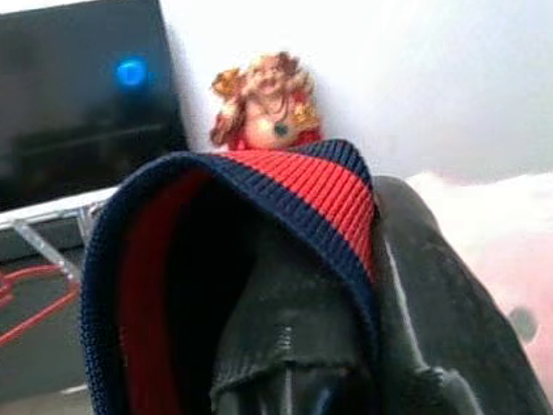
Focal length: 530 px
Tell which is farther away: the point at (139, 390) or the point at (287, 196).
The point at (139, 390).
Identify whichever of the point at (251, 93) and the point at (113, 402) lies farther from the camera.
The point at (251, 93).
Out of the point at (503, 213) and the point at (110, 264), which is closer in?
The point at (110, 264).
Is distance camera to the point at (141, 214) smaller than 4 centimetres? Yes or no?
No.
how far is it the point at (110, 264) to the point at (503, 213)
Roughly is fine. Say it as you would aloud.
Seventy-one centimetres.
